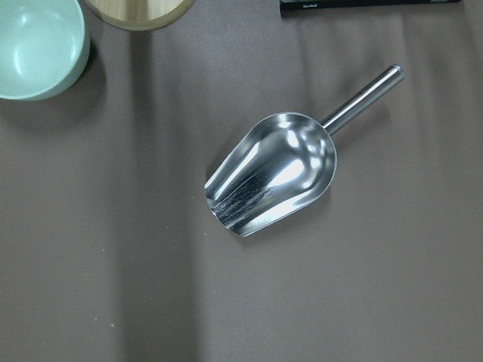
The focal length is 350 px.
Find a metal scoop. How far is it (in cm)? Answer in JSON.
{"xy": [281, 167], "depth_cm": 36.8}
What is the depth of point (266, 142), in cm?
36.6
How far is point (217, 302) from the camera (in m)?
0.384
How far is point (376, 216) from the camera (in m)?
0.388
